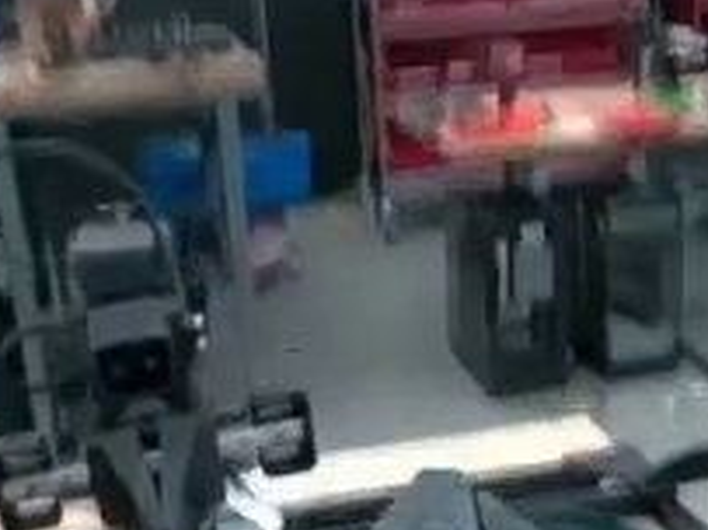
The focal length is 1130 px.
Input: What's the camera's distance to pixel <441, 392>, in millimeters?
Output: 3114 millimeters or so.
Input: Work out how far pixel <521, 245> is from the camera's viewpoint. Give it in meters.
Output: About 3.088 meters.
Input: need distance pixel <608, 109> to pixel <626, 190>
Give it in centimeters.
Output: 24.3 centimeters
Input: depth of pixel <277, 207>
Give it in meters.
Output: 4.124 meters or so.
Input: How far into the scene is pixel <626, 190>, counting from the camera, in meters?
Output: It's 3.277 meters away.
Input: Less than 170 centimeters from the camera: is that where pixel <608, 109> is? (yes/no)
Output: No
